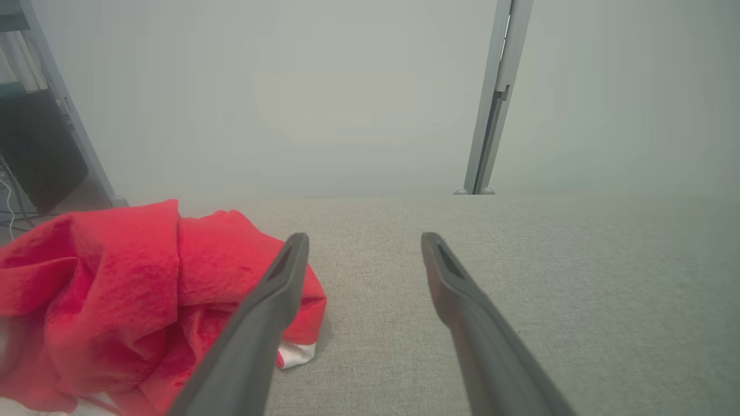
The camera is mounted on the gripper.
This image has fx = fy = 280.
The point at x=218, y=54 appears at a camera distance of 0.590 meters.
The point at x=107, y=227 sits 0.149 meters from the camera.
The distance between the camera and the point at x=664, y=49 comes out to 0.590 meters.
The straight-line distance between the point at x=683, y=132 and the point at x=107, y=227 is 1.118 meters.
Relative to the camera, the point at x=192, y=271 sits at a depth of 0.163 meters.
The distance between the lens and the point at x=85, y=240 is 0.147 meters.
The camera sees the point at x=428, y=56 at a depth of 0.604 meters.
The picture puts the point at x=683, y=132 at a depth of 0.689 meters.
